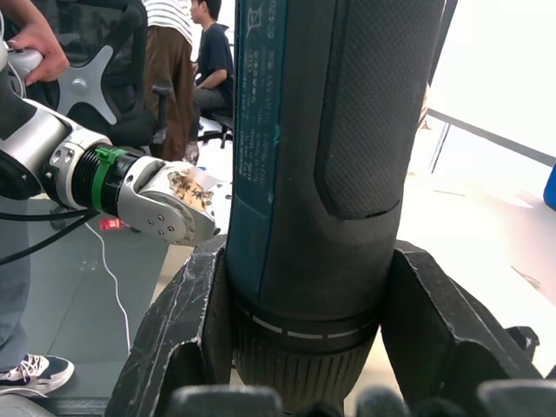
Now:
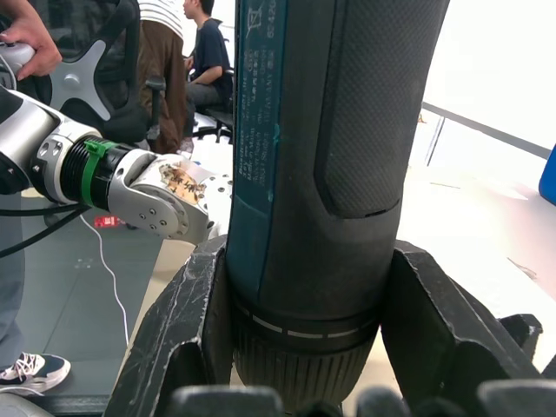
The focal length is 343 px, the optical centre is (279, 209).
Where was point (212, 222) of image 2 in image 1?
[218, 229]
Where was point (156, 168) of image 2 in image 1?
[165, 175]
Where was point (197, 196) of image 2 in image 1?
[204, 203]
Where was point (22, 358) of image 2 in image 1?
[26, 359]
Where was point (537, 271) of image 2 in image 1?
[540, 280]
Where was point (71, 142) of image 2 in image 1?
[83, 149]
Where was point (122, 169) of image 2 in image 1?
[131, 176]
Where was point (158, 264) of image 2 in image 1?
[164, 269]
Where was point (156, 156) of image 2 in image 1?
[165, 163]
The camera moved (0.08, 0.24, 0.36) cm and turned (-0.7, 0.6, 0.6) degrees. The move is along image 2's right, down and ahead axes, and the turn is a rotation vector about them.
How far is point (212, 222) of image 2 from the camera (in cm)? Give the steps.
In image 1: (218, 229)
Lens distortion: small
Corrected for the turn = (218, 229) rotated by (0.7, -0.6, -0.6) degrees = (215, 225)
Shift in x = 215 - 212 = 3 px, too small to triangulate
Depth by eye ≈ 25.3 cm
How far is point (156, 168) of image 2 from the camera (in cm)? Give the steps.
In image 1: (165, 175)
Lens distortion: small
Corrected for the turn = (165, 175) rotated by (0.7, -0.6, -0.6) degrees = (160, 172)
Shift in x = 160 - 156 = 4 px, too small to triangulate
Depth by eye ≈ 26.5 cm
